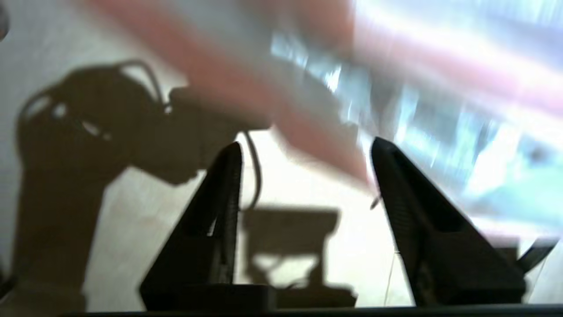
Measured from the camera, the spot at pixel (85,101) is 0.371m away.
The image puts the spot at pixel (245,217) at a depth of 0.453m.
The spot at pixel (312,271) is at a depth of 0.498m.
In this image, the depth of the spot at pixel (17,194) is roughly 0.404m.
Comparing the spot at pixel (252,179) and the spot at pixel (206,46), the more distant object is the spot at pixel (252,179).
